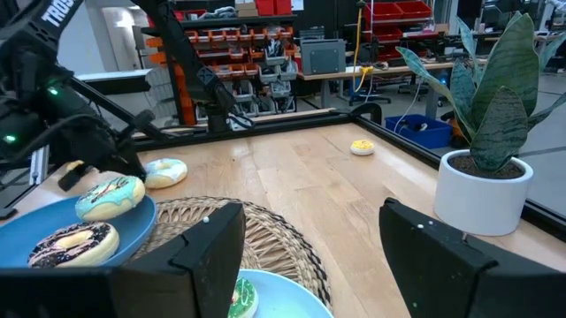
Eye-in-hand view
<question>Does the spot at pixel (x=344, y=24) appear closer to the camera than the spot at pixel (x=115, y=52) in this picture? Write 1 for yes and 0 for no.</question>
<answer>1</answer>
<question>Can you tell how far the spot at pixel (x=107, y=106) is from the camera? Report lengths in m. No need to be exact. Use a full sentence.</question>
<answer>The distance from the camera to the spot at pixel (x=107, y=106) comes out to 0.6 m.</answer>
<question>Compute the depth of the spot at pixel (x=393, y=71) in camera coordinates. Report lengths in m. No need to be exact. Use a full sentence.</question>
<answer>The z-distance from the camera to the spot at pixel (x=393, y=71) is 2.3 m.</answer>
<question>I'd like the distance from the camera to the spot at pixel (x=547, y=179). Report lengths in m. No need to be exact. Use a full sentence.</question>
<answer>Measured from the camera, the spot at pixel (x=547, y=179) is 1.9 m away.</answer>
